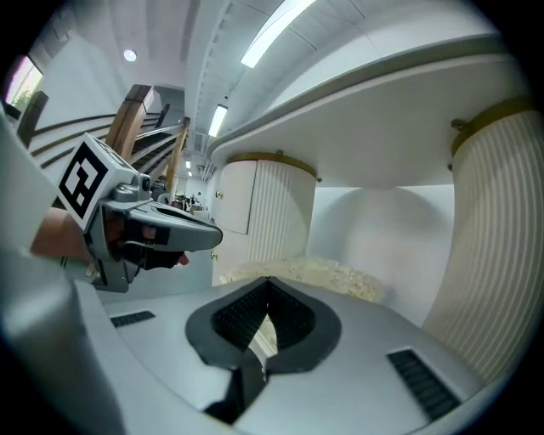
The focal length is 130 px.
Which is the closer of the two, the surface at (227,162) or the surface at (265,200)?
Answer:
The surface at (265,200) is closest.
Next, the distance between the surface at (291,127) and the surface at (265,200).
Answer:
I get 0.210 metres.
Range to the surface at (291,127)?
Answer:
The surface at (291,127) sits about 0.232 metres away.
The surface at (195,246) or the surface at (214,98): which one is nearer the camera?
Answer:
That would be the surface at (195,246).
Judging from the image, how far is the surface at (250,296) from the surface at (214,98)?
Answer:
approx 3.167 metres
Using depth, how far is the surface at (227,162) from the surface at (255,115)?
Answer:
I get 2.327 metres.
